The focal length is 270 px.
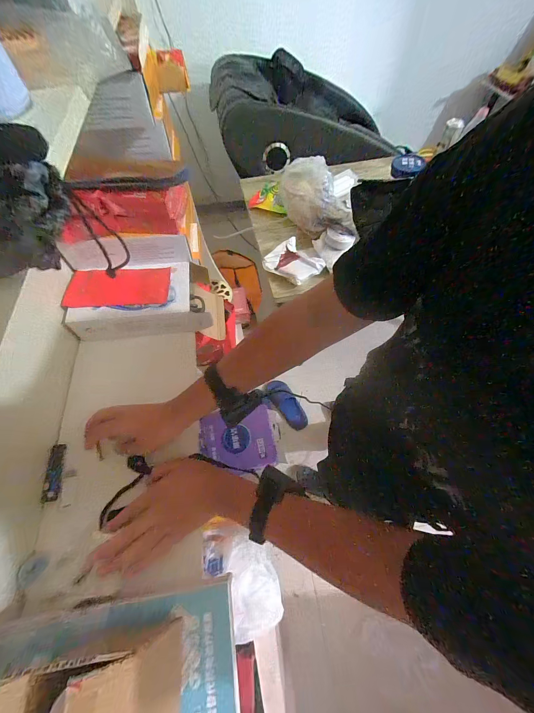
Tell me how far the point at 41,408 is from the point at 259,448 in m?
0.46

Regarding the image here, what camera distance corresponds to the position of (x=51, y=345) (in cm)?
46.1

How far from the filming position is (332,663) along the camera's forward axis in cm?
111.5

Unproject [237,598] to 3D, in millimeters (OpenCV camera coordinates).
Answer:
(-60, 483, 535)

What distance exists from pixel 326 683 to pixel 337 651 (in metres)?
0.11

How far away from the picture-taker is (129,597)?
33.4 cm

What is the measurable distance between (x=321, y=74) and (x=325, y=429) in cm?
178.5

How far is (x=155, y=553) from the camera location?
341mm

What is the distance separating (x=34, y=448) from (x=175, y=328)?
0.29 meters

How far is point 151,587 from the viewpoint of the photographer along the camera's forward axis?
13.69 inches

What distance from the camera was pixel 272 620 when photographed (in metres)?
0.54

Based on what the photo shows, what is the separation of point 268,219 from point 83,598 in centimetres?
108.8

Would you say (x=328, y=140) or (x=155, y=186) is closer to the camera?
(x=155, y=186)

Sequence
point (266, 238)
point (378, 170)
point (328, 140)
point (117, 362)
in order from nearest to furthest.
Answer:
point (117, 362), point (266, 238), point (378, 170), point (328, 140)

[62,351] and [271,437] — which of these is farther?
[271,437]

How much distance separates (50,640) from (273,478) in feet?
0.95

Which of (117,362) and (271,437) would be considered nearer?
(117,362)

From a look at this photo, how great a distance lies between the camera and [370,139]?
4.164ft

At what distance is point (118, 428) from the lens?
408 mm

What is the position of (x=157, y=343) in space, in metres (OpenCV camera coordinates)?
(-0.221, -0.027, 0.543)

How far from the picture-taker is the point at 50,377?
454 mm

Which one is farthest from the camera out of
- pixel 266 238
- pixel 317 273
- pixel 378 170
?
pixel 378 170

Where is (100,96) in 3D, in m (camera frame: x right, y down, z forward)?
(-0.240, -0.374, 0.386)
